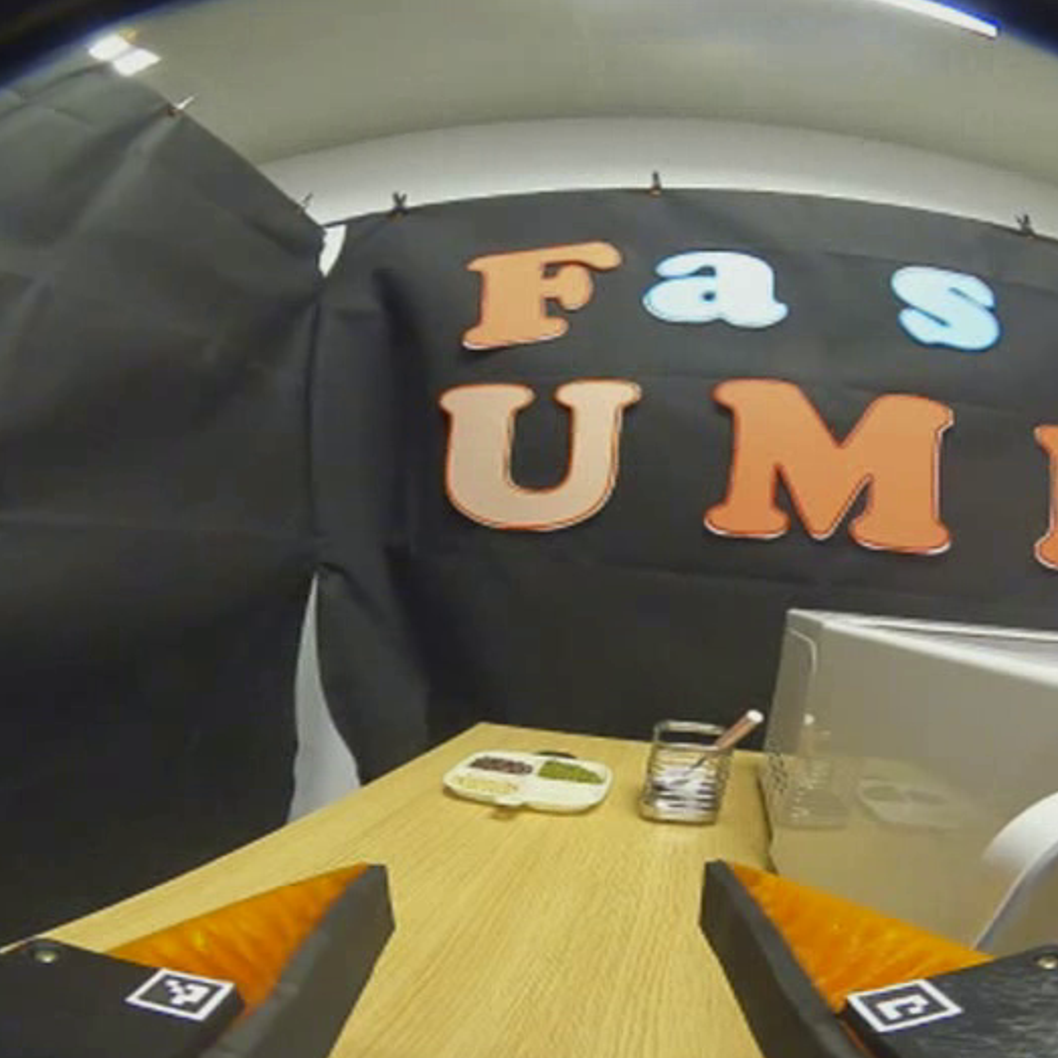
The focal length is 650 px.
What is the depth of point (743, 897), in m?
0.13
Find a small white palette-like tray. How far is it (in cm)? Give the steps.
Pixel: (516, 779)
Edges: (448, 772), (609, 788)
Apparent size = sqrt((609 - 448)^2 + (788 - 772)^2) = 162 px
Physical size: about 17.3 cm
Distance = focal length * physical size / apparent size = 650 * 17.3 / 162 = 69.4 cm
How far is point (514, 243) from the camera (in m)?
1.06
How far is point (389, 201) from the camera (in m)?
1.30
